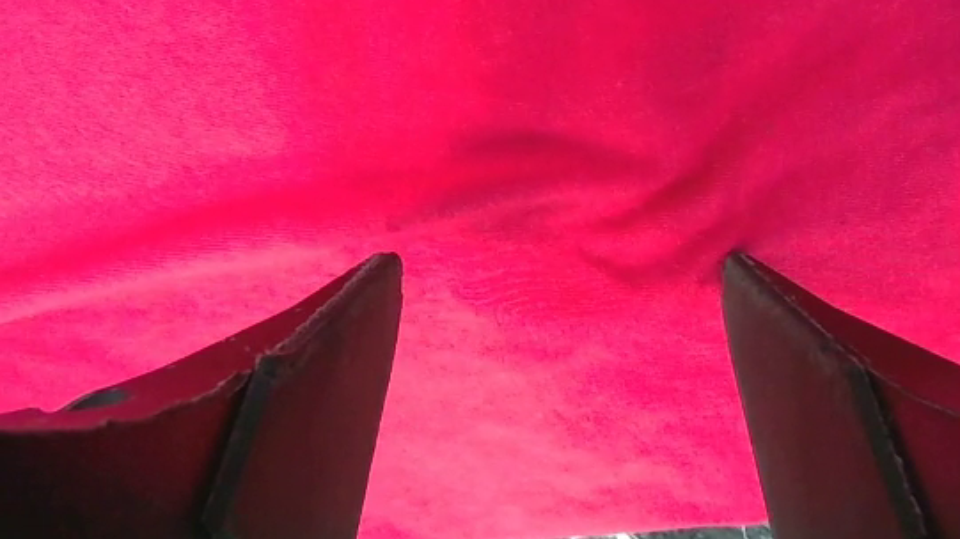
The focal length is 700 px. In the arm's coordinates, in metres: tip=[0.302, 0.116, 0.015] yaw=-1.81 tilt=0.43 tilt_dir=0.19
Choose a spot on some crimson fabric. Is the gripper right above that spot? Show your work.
Crimson fabric: at (554, 23)
Where the gripper would land: (565, 253)
Error right in the picture ≈ -0.002 m
Error up in the picture ≈ 0.053 m
Picture right, in the arm's axes = (cos(yaw), sin(yaw)) = (cos(-1.81), sin(-1.81)) = (-0.237, -0.972)
Picture up, in the arm's axes = (-sin(yaw), cos(yaw)) = (0.972, -0.237)
Move = error right × picture right + error up × picture up = -0.002 × (-0.237, -0.972) + 0.053 × (0.972, -0.237) = (0.052, -0.011) m
Target = tip + move = (0.302, 0.116) + (0.052, -0.011) = (0.354, 0.105) m
Distance to move = √(0.052² + (-0.011)²) = 0.053 m
Lined up (within 0.02 m)? 0.053 ≥ 0.02, so no
